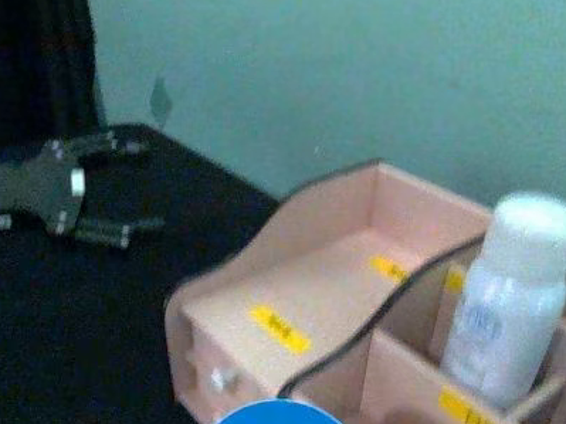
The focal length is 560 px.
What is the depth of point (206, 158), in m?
0.769
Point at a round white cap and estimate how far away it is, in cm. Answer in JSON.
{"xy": [535, 229], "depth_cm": 22.4}
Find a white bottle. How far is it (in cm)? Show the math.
Pixel: (514, 297)
Edge pixels: (480, 395), (547, 196)
Apparent size = sqrt((547 - 480)^2 + (395 - 196)^2) = 210 px
Real size: about 9.7 cm
Depth = focal length * real size / apparent size = 560 * 9.7 / 210 = 25.9 cm
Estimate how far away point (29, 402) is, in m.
0.402
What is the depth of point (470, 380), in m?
0.268
